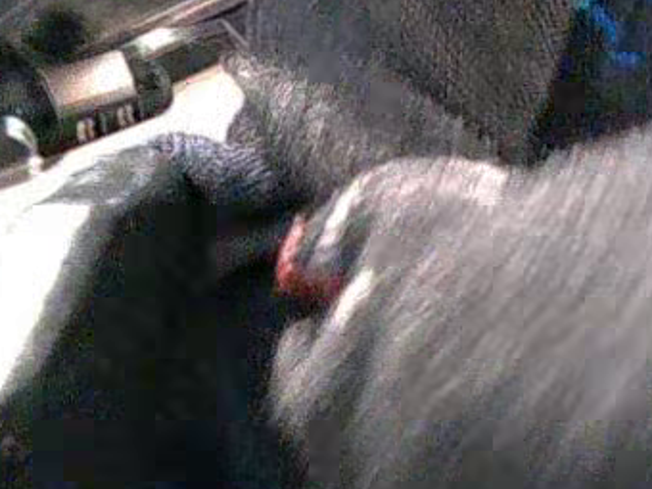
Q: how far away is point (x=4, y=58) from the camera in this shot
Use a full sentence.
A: From the lens, point (x=4, y=58) is about 119 millimeters away.
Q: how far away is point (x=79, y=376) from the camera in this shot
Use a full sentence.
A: From the lens, point (x=79, y=376) is about 65 millimeters away.
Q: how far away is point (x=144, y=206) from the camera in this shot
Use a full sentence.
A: From the lens, point (x=144, y=206) is about 78 millimeters away.
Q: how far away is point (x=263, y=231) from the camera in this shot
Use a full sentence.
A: From the lens, point (x=263, y=231) is about 88 millimeters away.
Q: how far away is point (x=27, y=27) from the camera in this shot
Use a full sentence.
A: From the lens, point (x=27, y=27) is about 110 millimeters away.
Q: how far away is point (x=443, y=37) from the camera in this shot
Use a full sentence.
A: From the lens, point (x=443, y=37) is about 84 millimeters away.
